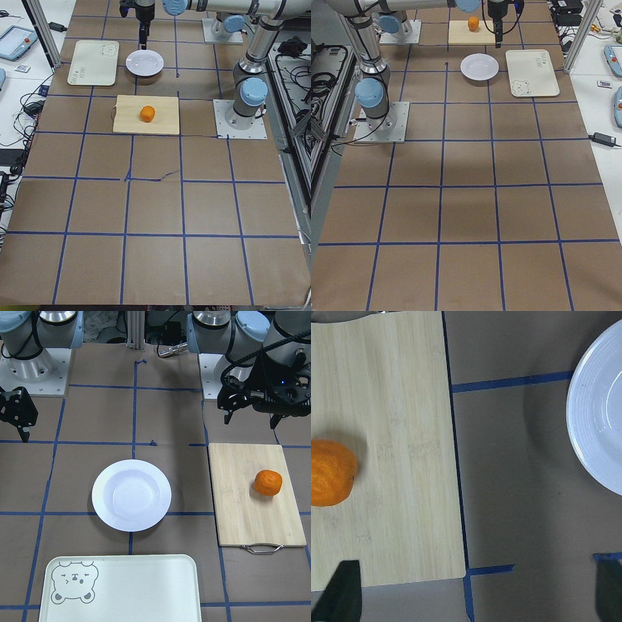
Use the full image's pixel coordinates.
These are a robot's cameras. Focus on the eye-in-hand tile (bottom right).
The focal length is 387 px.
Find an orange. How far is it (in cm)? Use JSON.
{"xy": [320, 472], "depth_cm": 40.2}
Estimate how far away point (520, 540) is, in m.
0.493
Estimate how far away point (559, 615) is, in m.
0.509
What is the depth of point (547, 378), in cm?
46.3
